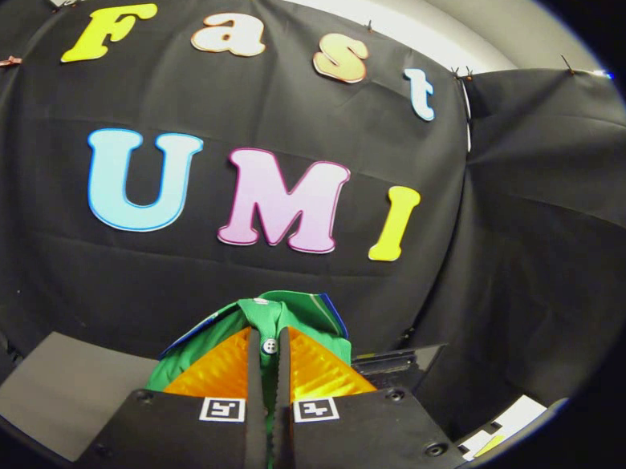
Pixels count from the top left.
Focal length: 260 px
Input: Locate a black cloth wall and estimate the distance from the camera (centimeters).
Output: (235, 277), 73 cm
Input: What distance is the surface at (380, 91) from the camera at? No need to be exact.
Output: 78 cm
